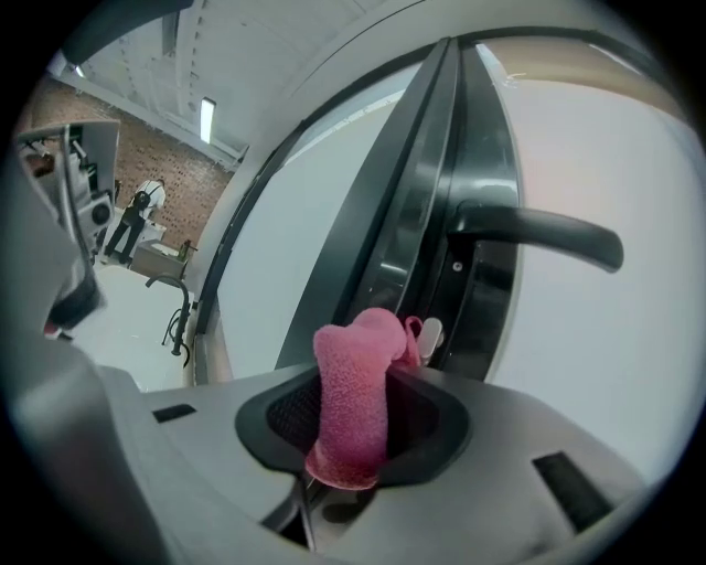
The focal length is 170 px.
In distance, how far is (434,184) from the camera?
0.14m

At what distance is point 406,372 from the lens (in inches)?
3.33

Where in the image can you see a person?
(139, 216)

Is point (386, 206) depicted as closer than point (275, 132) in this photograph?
Yes

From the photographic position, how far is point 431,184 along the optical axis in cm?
14.5

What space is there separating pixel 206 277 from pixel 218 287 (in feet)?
3.06

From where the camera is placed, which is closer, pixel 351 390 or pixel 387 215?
pixel 351 390

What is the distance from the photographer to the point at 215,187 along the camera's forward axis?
2328 mm

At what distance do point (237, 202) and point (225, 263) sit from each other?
1081mm

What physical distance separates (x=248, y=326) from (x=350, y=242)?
0.58 metres

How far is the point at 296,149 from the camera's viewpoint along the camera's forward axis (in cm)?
120.8

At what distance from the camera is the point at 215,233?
174.6cm

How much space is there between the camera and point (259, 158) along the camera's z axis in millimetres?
1876

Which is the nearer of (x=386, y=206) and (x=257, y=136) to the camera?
(x=386, y=206)

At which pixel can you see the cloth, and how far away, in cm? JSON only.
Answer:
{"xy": [355, 385], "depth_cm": 8.4}

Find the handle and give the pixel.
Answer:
(539, 234)

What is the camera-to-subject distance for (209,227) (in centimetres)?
169.6

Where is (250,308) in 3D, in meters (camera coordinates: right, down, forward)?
(-0.390, 0.115, 0.567)

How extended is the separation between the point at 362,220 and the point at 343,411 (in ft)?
0.52

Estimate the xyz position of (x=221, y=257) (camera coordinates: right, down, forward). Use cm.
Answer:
(-119.2, -18.1, 126.0)
